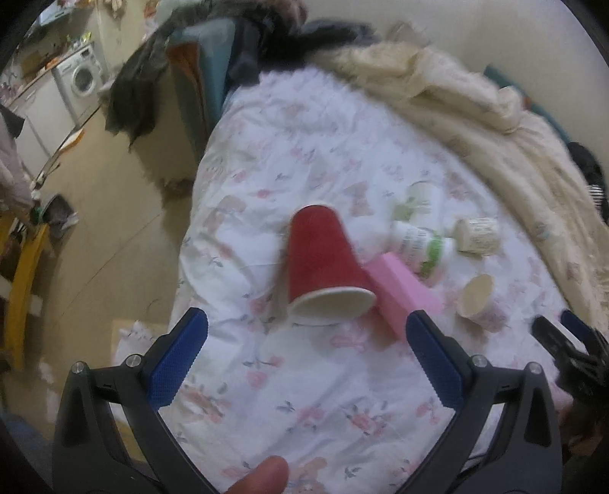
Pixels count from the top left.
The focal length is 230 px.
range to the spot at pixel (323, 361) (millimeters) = 229
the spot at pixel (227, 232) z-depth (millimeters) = 268
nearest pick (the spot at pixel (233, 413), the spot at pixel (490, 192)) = spot at pixel (233, 413)
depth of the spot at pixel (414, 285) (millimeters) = 235
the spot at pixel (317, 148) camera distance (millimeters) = 406
